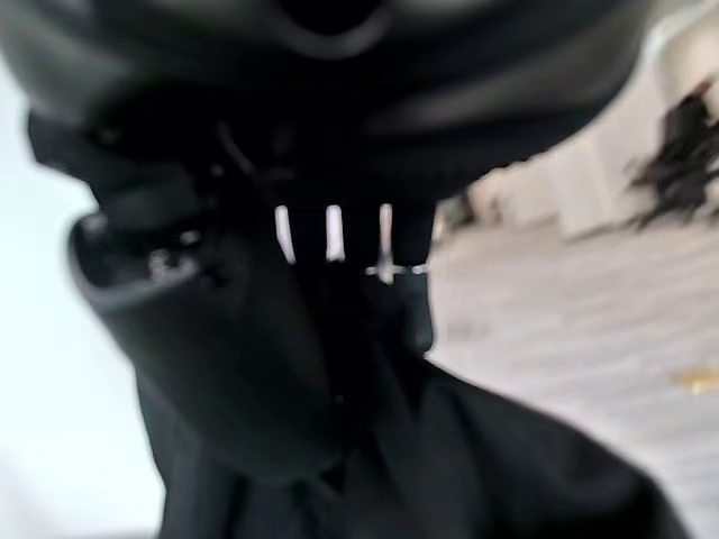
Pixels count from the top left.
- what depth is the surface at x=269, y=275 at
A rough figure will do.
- 69 millimetres
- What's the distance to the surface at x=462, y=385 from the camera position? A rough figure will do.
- 88 millimetres
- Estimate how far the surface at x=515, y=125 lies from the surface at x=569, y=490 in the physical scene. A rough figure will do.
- 72 millimetres
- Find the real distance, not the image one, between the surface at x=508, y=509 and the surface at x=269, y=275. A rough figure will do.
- 68 millimetres
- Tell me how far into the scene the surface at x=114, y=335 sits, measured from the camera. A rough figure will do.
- 61 millimetres
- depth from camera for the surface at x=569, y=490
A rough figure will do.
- 68 millimetres
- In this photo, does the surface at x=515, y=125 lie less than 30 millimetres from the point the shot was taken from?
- no
